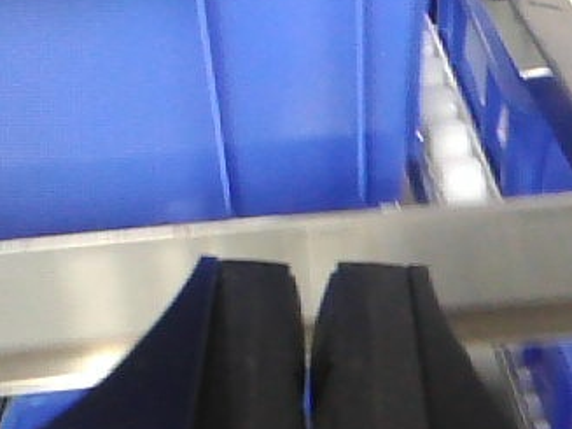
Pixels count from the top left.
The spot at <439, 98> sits five hundred seventeen millimetres from the camera.
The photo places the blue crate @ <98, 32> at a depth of three hundred sixty-six millimetres.
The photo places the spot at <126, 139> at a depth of four hundred seven millimetres.
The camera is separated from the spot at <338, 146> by four hundred twenty-seven millimetres.
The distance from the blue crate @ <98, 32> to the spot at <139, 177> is eighty-four millimetres.
